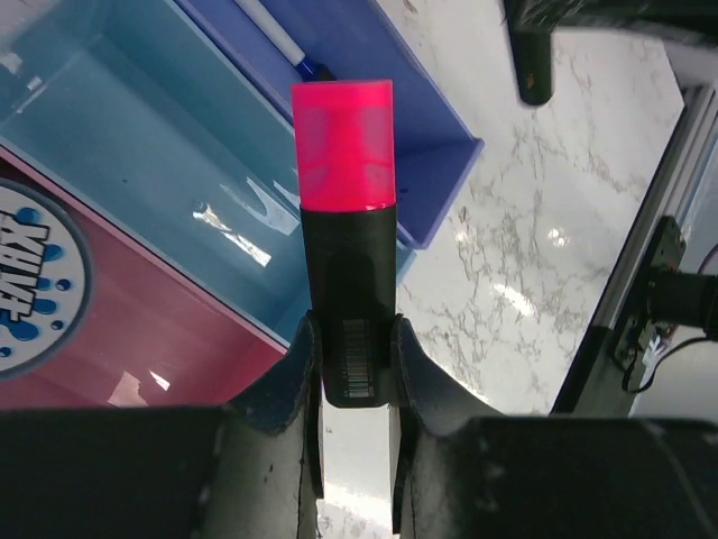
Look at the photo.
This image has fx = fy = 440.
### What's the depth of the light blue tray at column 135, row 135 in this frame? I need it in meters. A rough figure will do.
0.21 m

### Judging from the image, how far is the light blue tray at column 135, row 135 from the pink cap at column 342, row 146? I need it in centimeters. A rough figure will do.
15 cm

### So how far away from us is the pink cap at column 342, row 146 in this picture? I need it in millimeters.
109 mm

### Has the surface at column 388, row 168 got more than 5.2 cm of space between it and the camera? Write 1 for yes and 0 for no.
1

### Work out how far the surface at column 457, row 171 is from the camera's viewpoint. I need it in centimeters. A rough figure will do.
24 cm

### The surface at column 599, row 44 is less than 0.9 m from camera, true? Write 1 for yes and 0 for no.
1

